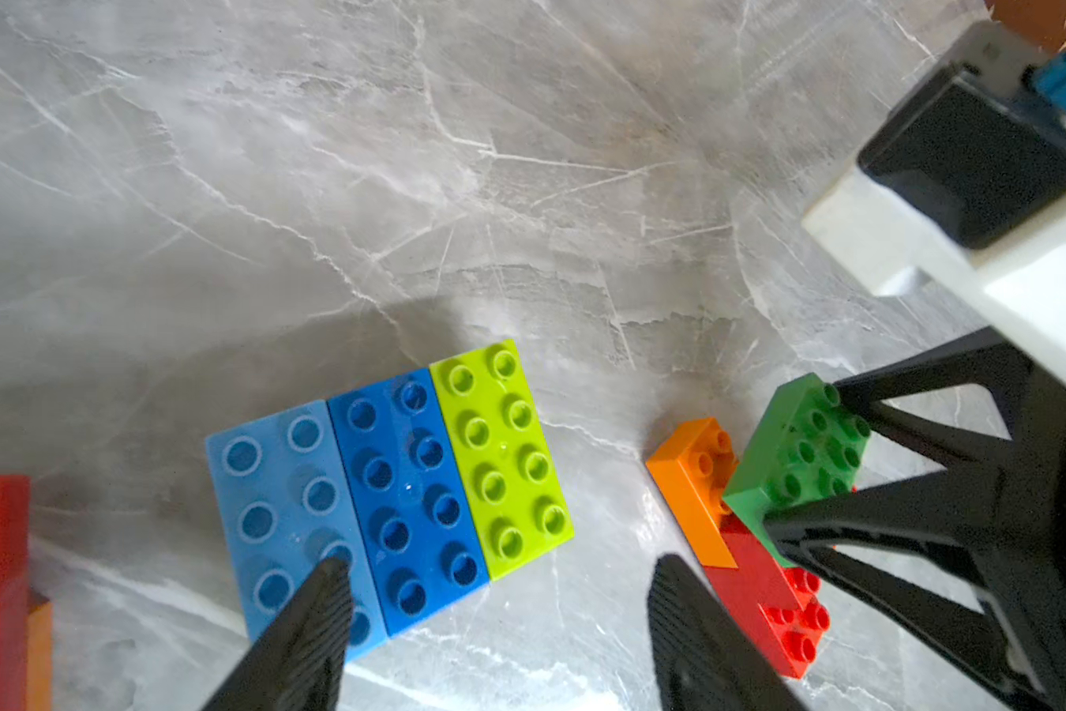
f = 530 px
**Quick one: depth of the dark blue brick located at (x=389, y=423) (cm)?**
The camera is 15.8 cm from the dark blue brick located at (x=389, y=423).

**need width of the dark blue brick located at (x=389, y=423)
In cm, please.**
Maybe 3.1 cm.

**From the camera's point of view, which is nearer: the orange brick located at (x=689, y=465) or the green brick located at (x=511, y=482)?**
The green brick sits closer.

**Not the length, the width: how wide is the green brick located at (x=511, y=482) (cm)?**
That'd be about 3.0 cm.

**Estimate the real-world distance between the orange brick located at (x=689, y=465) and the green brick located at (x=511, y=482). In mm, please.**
I get 90 mm.

